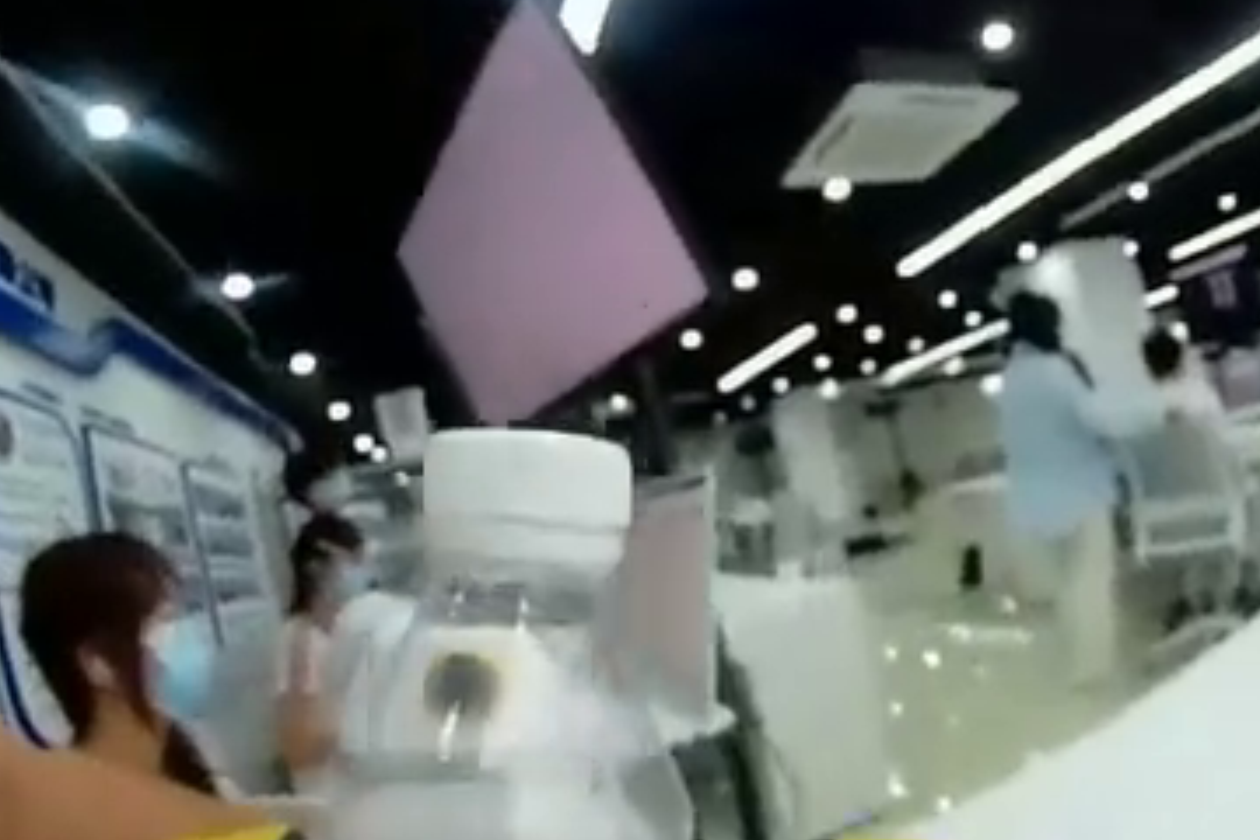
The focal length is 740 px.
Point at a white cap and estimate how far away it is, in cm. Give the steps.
Pixel: (516, 495)
Edge pixels: (423, 491), (630, 501)
Size in pixels = √((630 − 423)² + (501 − 491)²) = 207 px
Physical size ≈ 3.5 cm
Depth = focal length × physical size ÷ size in pixels = 740 × 3.5 ÷ 207 = 12.5 cm
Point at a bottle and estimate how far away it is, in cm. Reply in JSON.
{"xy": [516, 810], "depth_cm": 10.2}
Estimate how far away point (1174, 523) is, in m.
2.014
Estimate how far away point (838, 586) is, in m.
2.031
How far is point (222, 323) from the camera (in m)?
3.883
